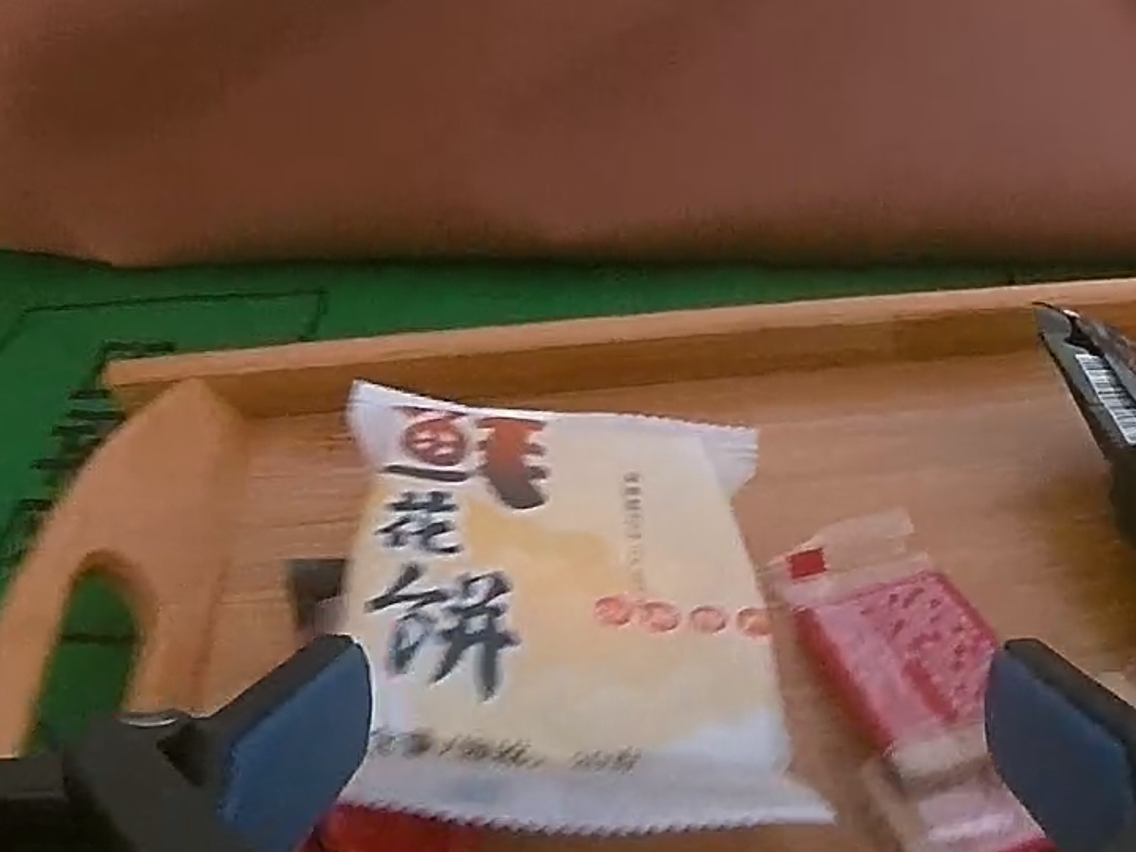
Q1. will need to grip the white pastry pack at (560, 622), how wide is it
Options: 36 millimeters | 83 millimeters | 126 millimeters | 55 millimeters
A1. 83 millimeters

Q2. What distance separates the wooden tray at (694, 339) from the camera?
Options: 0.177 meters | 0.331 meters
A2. 0.331 meters

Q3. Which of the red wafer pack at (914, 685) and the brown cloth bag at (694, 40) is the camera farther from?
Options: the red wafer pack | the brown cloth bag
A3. the brown cloth bag

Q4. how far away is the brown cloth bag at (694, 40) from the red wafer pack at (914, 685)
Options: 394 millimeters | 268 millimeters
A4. 268 millimeters

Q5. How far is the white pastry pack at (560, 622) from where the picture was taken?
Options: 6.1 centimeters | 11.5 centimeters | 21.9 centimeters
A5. 21.9 centimeters

